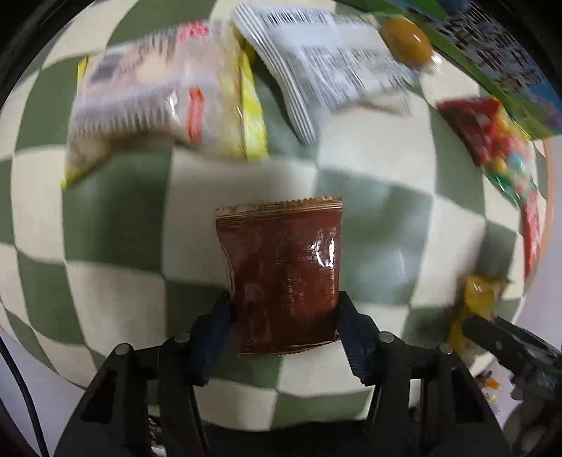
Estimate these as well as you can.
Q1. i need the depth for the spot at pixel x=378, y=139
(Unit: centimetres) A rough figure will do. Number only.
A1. 11

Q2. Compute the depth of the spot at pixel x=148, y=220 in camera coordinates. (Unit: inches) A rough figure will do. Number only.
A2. 4

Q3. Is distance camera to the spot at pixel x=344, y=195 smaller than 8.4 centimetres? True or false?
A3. false

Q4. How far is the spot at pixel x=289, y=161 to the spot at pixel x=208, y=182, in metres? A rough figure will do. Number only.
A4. 0.04

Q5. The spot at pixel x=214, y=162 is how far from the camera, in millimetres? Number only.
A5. 106

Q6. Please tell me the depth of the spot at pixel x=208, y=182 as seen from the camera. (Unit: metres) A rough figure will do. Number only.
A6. 0.11

